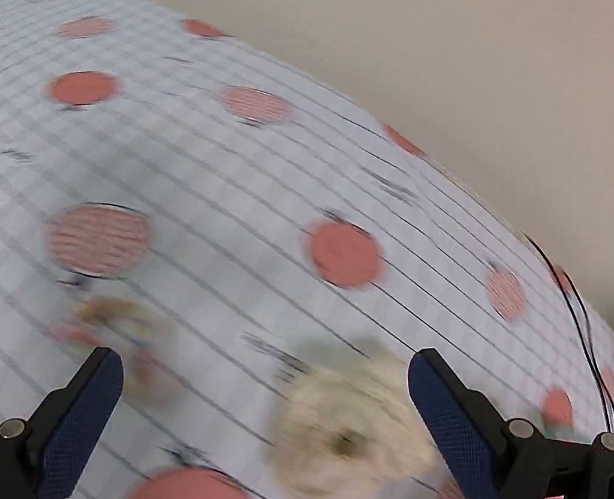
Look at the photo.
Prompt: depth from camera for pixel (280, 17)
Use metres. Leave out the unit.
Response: 0.429

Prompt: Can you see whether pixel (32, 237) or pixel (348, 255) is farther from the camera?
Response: pixel (348, 255)

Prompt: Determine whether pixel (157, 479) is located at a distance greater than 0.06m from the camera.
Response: yes

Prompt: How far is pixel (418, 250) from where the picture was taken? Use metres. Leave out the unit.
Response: 0.327

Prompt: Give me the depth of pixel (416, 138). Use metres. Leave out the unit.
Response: 0.465

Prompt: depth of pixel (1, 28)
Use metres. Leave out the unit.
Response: 0.288

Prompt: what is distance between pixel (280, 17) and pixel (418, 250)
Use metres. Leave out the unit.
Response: 0.357

